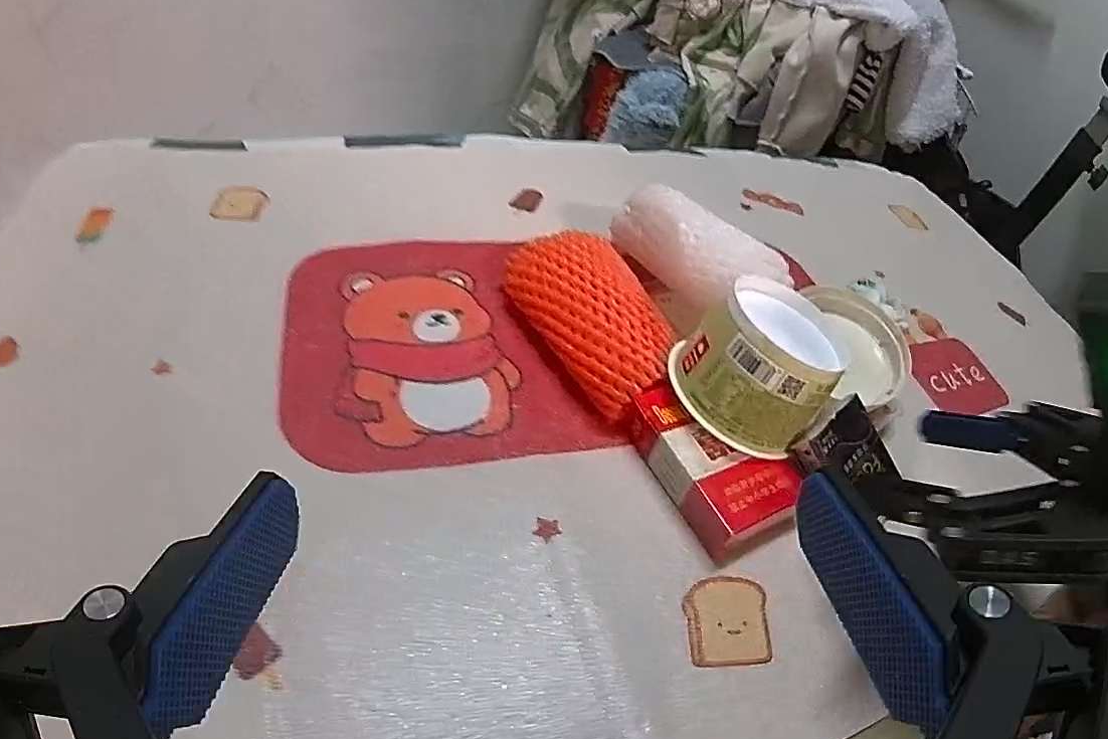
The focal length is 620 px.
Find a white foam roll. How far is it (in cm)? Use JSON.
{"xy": [695, 250], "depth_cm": 34.6}
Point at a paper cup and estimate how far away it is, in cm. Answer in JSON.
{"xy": [756, 373], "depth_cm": 26.5}
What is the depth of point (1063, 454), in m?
0.21
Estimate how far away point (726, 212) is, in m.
0.52
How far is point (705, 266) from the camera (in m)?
0.34
